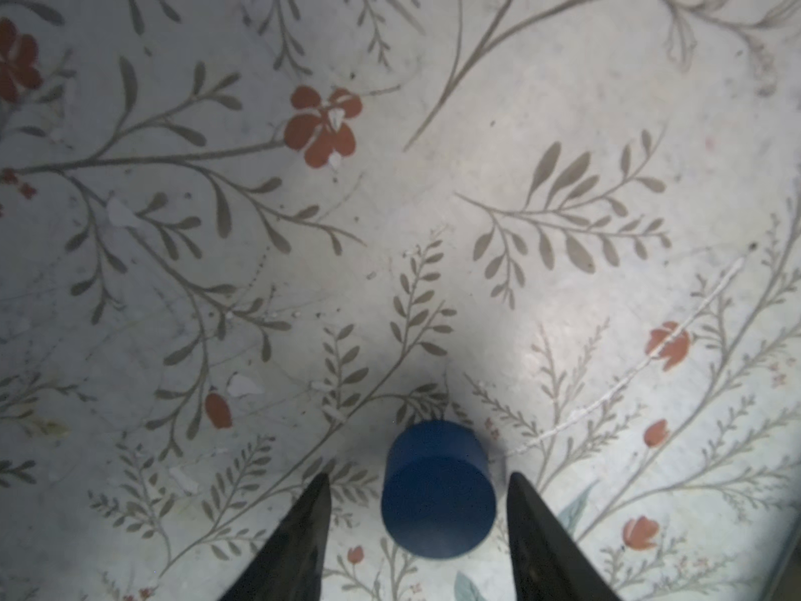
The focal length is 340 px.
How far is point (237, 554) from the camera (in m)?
0.11
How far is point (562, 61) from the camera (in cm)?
7.8
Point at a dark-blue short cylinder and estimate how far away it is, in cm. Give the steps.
Position in the image: (438, 499)
Opposite edges: (383, 481), (496, 497)
Apparent size = sqrt((496 - 383)^2 + (497 - 481)^2) = 114 px
Physical size: about 2.9 cm
Depth = focal length * physical size / apparent size = 340 * 2.9 / 114 = 8.6 cm
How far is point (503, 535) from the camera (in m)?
0.10
